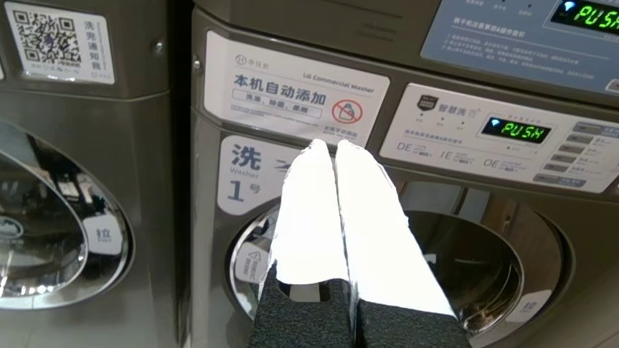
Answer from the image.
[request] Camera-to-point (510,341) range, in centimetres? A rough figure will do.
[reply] Approx. 91cm.
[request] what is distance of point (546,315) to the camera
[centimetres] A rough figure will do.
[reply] Approx. 84cm.
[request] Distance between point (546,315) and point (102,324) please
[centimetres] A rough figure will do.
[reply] Approx. 86cm.
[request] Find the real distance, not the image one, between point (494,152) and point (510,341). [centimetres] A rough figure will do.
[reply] Approx. 55cm.
